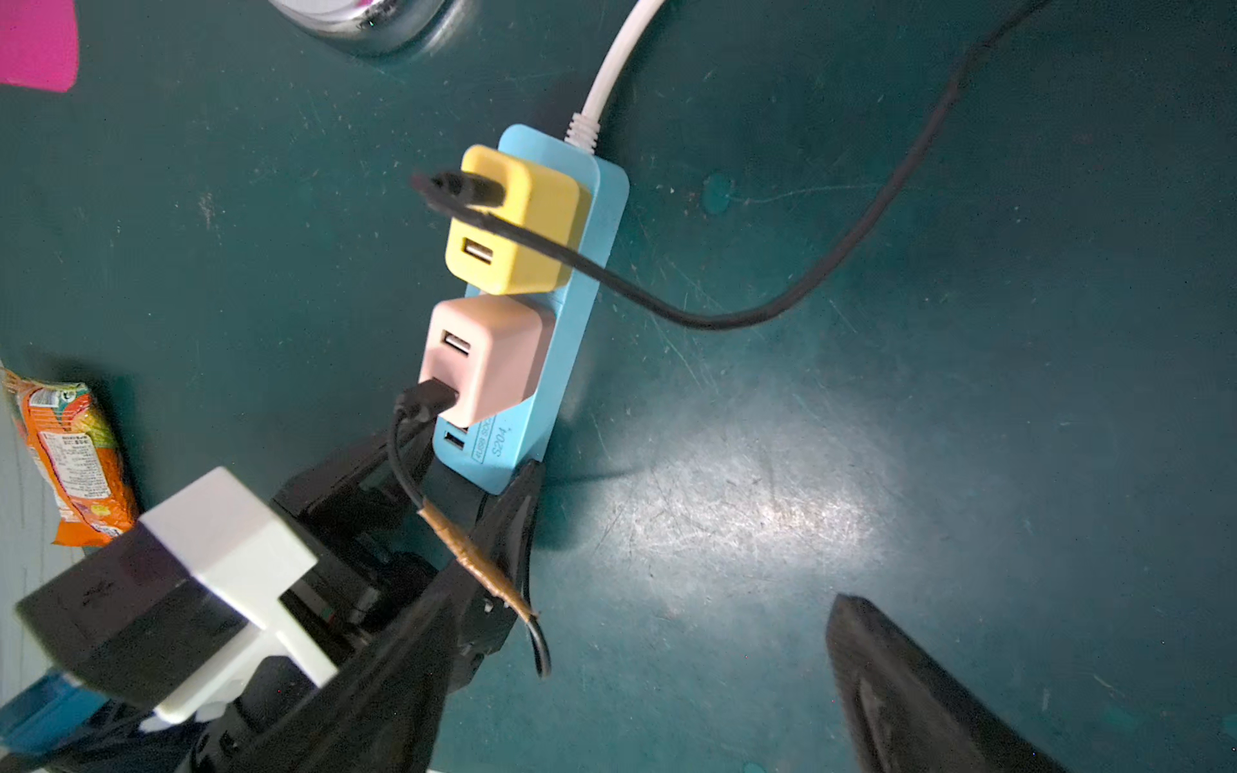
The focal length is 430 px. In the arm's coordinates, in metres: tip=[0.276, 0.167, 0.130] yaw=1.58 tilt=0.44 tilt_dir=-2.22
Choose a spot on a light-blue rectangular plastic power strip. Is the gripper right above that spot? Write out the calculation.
Light-blue rectangular plastic power strip: at (509, 438)
Where the gripper would land: (720, 441)
Gap right in the image: about -0.099 m
Gap up in the image: about -0.001 m
Image right, in the arm's axes = (cos(yaw), sin(yaw)) = (cos(1.58), sin(1.58)) = (-0.009, 1.000)
Image up, in the arm's axes = (-sin(yaw), cos(yaw)) = (-1.000, -0.009)
Move = gap right * image right + gap up * image up = -0.099 * (-0.009, 1.000) + (-0.001) * (-1.000, -0.009) = (0.002, -0.099) m
Goal = tip + move = (0.276, 0.167) + (0.002, -0.099) = (0.278, 0.068) m
Distance to move = sqrt(0.002^2 + (-0.099)^2) = 0.099 m
Lined up (within 0.02 m)? 0.099 >= 0.02, so no
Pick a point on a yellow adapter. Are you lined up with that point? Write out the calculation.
Yellow adapter: at (547, 202)
Where the gripper would land: (720, 441)
Gap right in the image: about -0.054 m
Gap up in the image: about 0.096 m
Image right, in the arm's axes = (cos(yaw), sin(yaw)) = (cos(1.58), sin(1.58)) = (-0.009, 1.000)
Image up, in the arm's axes = (-sin(yaw), cos(yaw)) = (-1.000, -0.009)
Move = gap right * image right + gap up * image up = -0.054 * (-0.009, 1.000) + 0.096 * (-1.000, -0.009) = (-0.096, -0.055) m
Goal = tip + move = (0.276, 0.167) + (-0.096, -0.055) = (0.180, 0.112) m
Distance to move = sqrt((-0.096)^2 + (-0.055)^2) = 0.111 m
Lined up (within 0.02 m)? 0.111 >= 0.02, so no
